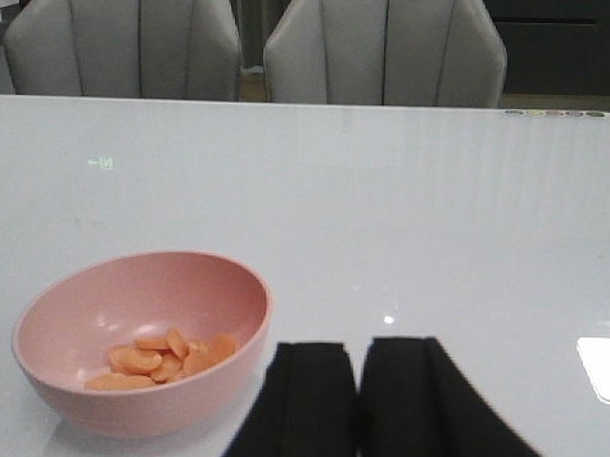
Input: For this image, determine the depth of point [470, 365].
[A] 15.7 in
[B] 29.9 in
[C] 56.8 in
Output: A
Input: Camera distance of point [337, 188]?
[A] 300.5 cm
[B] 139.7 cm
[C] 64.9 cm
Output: C
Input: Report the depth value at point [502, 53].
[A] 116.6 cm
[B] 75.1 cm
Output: A
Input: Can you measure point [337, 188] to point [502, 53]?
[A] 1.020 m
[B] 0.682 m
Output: B
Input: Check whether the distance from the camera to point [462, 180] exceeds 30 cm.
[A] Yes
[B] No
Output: A
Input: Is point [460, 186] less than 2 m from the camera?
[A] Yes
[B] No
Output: A
